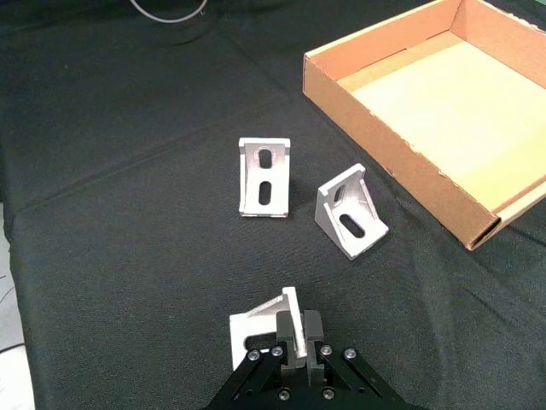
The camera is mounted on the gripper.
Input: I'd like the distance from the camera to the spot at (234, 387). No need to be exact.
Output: roughly 12 cm
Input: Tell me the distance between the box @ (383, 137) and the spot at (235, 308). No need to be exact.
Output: roughly 16 cm
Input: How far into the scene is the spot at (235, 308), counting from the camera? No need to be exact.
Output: roughly 21 cm
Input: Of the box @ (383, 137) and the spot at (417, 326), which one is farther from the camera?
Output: the box @ (383, 137)
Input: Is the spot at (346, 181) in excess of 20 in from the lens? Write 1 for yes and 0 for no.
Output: 0
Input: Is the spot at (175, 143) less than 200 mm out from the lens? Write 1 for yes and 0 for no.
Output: 0
